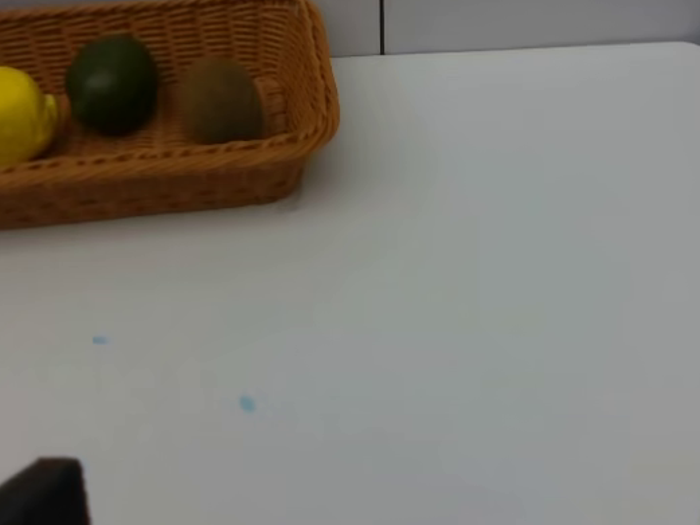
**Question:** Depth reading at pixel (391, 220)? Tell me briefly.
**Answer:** The depth is 21.6 in.

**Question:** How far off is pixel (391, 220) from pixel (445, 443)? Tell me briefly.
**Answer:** roughly 6.9 in

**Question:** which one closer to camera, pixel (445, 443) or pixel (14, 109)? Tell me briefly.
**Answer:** Pixel (445, 443) is in front.

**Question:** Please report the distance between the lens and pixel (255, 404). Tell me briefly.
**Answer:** Around 17.7 in.

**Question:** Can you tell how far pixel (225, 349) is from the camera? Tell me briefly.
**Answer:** Somewhere near 18.7 in.

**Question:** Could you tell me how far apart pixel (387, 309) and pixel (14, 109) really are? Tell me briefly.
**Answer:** That's roughly 10.7 in.

